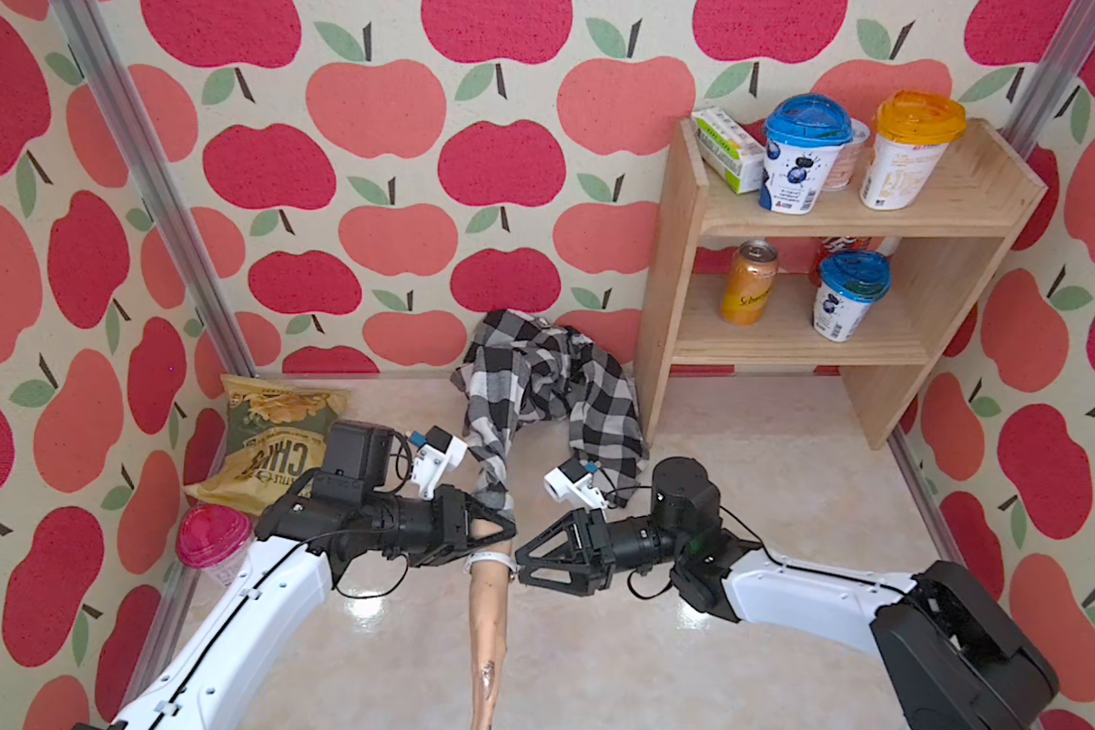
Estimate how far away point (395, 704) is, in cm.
86.4
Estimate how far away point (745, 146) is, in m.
0.83
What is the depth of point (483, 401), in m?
0.84
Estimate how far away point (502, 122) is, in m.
0.93
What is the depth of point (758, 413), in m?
1.19
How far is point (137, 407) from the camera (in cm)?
92.2
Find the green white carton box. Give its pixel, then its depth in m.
(731, 151), 0.834 m
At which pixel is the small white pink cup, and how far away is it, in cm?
(839, 173), 83.4 cm
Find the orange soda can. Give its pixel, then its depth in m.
(747, 286), 0.942 m
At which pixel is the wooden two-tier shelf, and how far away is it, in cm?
(836, 283), 91.8 cm
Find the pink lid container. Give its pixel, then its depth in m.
(207, 533), 0.907 m
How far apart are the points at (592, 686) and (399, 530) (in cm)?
38.5
